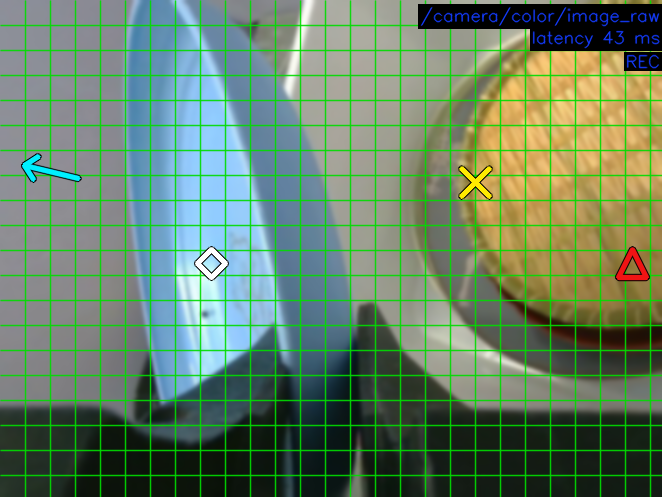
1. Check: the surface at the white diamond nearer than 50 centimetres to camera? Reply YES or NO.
YES
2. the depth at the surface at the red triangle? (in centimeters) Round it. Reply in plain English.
Judging by eye, the surface at the red triangle is 27 centimetres from the camera.
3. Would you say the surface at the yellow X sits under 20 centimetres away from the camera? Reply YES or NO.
NO
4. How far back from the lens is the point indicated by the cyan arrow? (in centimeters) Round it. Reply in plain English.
Seen from the camera, the point indicated by the cyan arrow lies at a depth of 68 centimetres.
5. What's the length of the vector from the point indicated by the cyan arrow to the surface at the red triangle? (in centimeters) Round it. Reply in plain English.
The straight-line distance between the point indicated by the cyan arrow and the surface at the red triangle is 68 centimetres.
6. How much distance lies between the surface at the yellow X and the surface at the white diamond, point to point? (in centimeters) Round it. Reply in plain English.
The segment joining the surface at the yellow X and the surface at the white diamond has a length of 18 centimetres.
